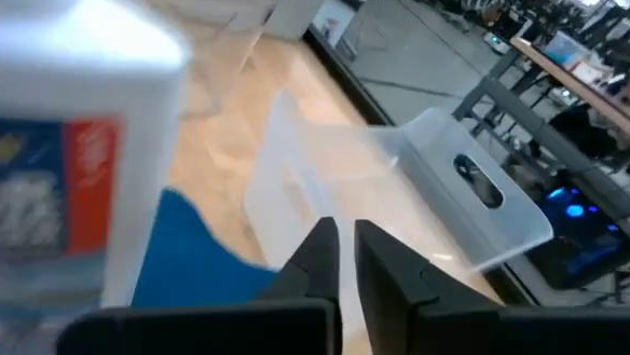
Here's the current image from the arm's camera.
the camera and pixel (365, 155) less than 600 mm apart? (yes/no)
Yes.

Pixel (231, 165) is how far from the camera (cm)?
Around 27.6 cm.

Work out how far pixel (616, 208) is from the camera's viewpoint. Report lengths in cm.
Around 187.5 cm.

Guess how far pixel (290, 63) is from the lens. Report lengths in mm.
Around 443 mm.

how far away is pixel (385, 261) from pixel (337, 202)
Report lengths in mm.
Around 222 mm.

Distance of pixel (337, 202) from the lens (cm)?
Around 29.7 cm.

